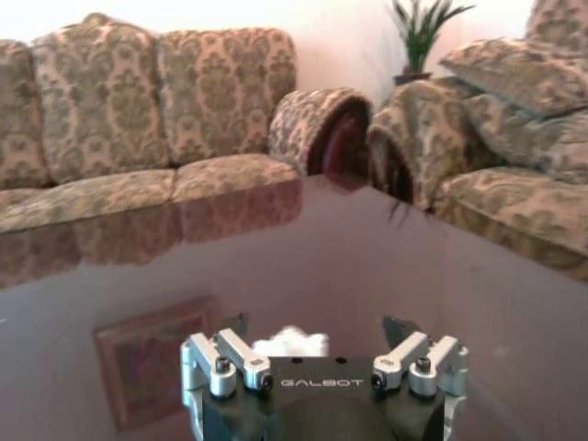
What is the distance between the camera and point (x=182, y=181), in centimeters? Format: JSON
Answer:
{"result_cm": 116.1}
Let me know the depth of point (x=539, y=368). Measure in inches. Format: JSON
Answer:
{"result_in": 10.9}
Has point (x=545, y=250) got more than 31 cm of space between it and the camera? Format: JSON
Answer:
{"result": true}
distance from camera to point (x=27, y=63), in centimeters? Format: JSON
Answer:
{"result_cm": 134.1}
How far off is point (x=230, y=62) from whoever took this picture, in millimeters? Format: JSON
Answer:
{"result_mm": 1572}
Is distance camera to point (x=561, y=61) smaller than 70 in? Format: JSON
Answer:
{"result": true}
